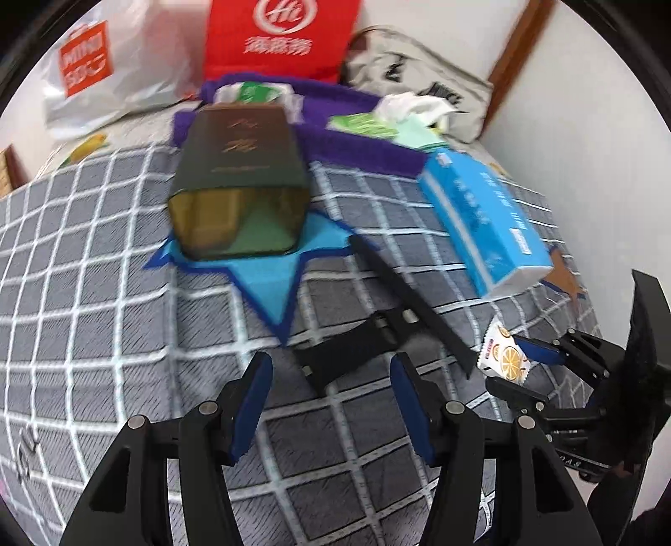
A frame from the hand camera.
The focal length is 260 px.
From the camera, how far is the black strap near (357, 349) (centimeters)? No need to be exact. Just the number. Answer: 15
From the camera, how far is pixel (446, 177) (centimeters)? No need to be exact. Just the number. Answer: 22
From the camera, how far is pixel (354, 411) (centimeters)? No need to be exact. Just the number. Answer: 13
